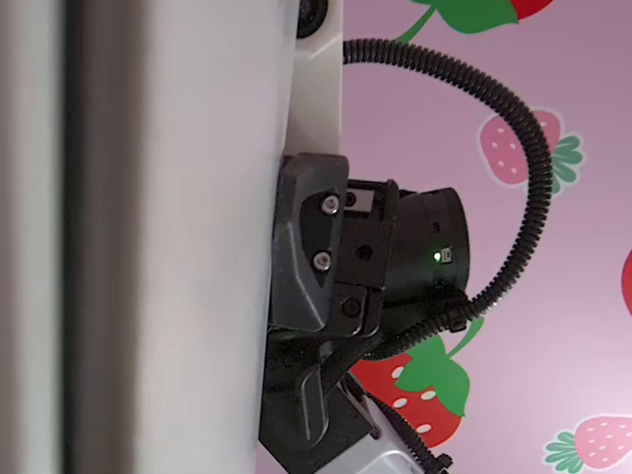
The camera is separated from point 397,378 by 66.4 cm.
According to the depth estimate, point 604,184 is 63.3 cm from the camera.
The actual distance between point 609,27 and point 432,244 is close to 41.4 cm.
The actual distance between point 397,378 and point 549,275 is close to 16.9 cm.
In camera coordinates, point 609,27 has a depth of 60.6 cm.
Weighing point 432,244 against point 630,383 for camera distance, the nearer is point 432,244.
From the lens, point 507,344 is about 66.3 cm away.
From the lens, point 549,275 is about 65.0 cm away.
